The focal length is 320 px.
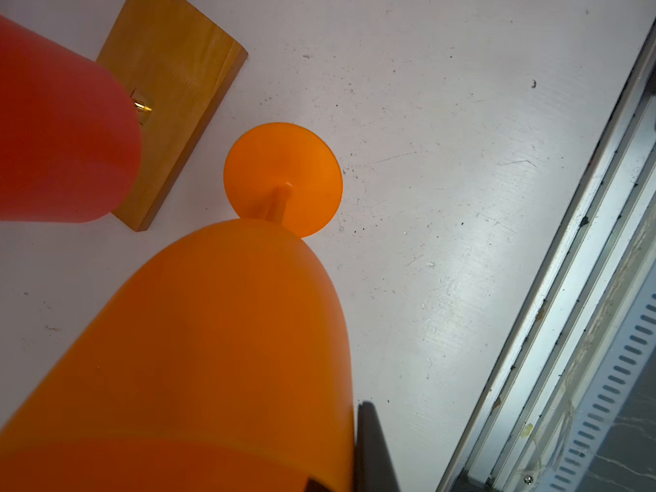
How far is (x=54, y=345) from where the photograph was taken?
0.414 m

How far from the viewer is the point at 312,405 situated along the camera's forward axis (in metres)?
0.071

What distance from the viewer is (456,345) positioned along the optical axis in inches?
13.44

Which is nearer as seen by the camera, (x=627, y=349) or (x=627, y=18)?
(x=627, y=18)

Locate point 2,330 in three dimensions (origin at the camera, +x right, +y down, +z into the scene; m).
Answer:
(-0.407, 0.099, 0.421)

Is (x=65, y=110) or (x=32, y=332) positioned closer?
(x=65, y=110)

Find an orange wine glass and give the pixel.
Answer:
[203,359]

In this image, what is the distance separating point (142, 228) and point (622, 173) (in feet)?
1.614

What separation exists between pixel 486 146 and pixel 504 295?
14.4 centimetres

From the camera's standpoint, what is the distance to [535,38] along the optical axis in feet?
0.963

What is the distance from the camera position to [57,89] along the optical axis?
13.0 centimetres

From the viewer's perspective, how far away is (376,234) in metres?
0.338

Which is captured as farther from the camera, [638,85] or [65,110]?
[638,85]

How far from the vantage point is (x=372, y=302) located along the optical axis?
0.348m

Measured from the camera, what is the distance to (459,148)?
31.6cm

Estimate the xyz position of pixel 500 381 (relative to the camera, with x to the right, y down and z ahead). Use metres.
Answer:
(0.185, 0.135, 0.339)

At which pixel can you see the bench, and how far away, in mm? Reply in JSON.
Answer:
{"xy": [428, 109], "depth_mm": 316}

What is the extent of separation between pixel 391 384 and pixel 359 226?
0.169 meters

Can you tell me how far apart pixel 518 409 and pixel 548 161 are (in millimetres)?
245
